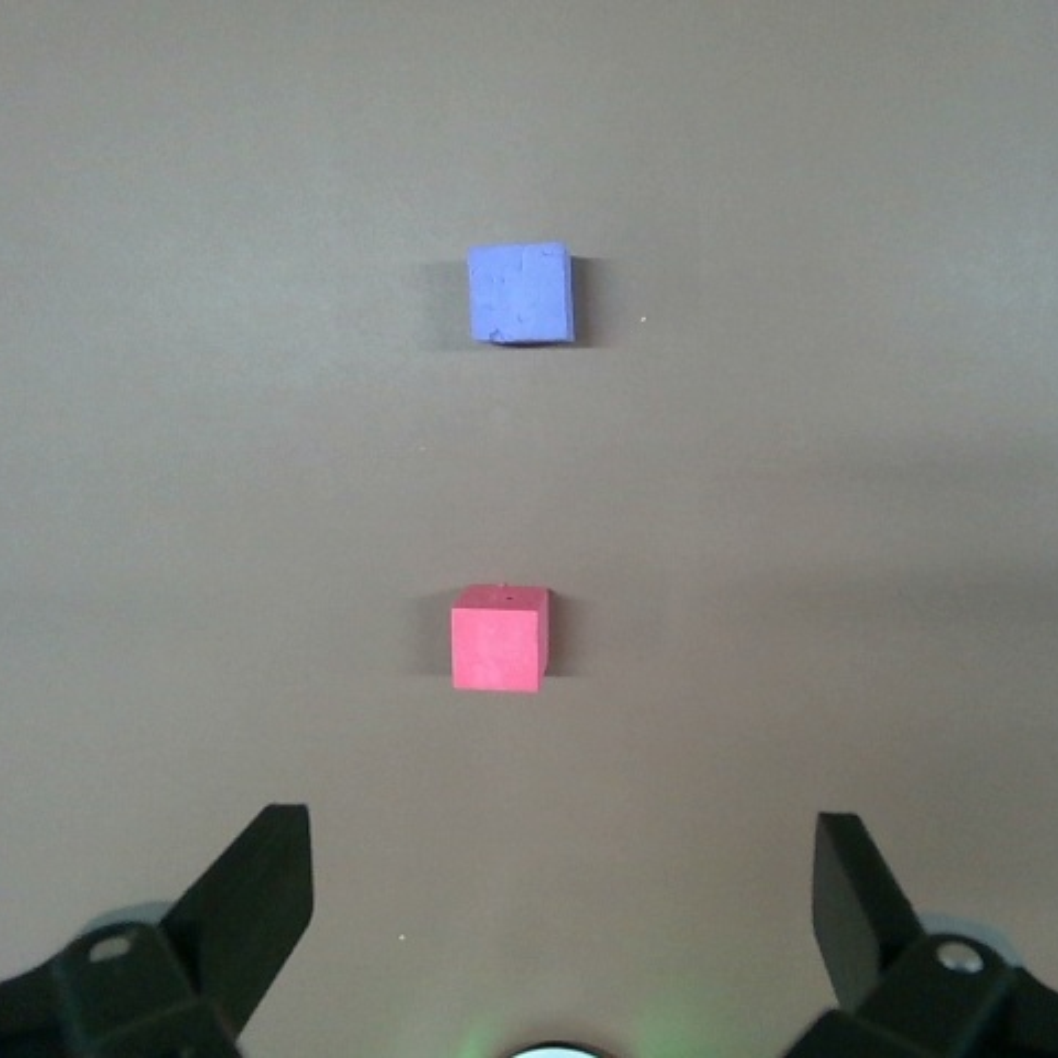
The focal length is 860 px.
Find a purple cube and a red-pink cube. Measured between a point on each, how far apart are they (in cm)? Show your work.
Purple cube: pixel (516, 294), depth ≈ 54.3 cm
Red-pink cube: pixel (501, 640), depth ≈ 58.6 cm
Gap in the image plane ≈ 22.6 cm
Depth gap = 58.6 - 54.3 = 4.3 cm
Straight-line distance = √(gap in the image plane² + depth gap²) = √(22.6² + 4.3²) = 23.0 cm
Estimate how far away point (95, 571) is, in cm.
64.9
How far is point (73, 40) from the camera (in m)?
0.575
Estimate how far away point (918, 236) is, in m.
0.580
